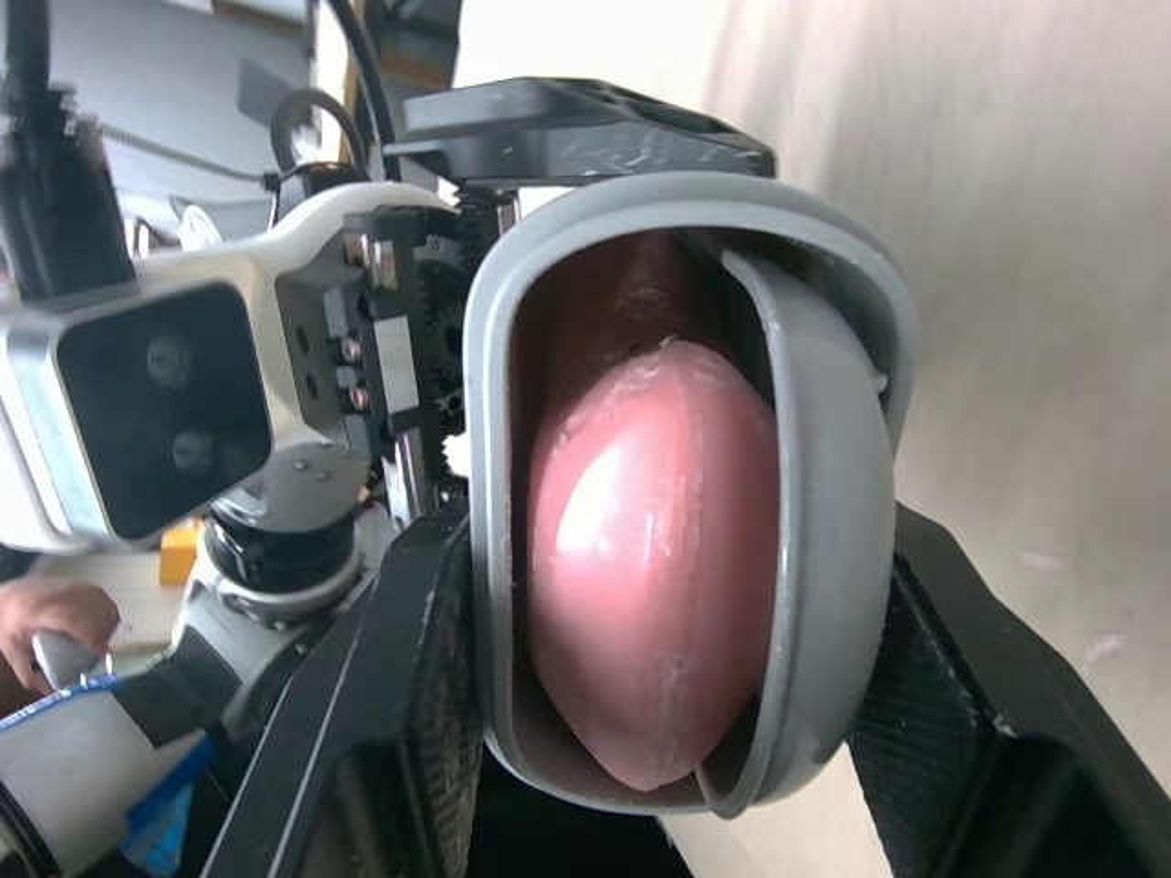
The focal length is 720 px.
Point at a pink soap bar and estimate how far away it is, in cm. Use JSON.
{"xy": [650, 551], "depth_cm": 5.8}
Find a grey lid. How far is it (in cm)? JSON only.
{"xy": [824, 476], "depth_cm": 5.7}
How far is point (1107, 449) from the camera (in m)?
0.12
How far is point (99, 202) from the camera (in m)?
0.12
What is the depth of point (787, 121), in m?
0.21
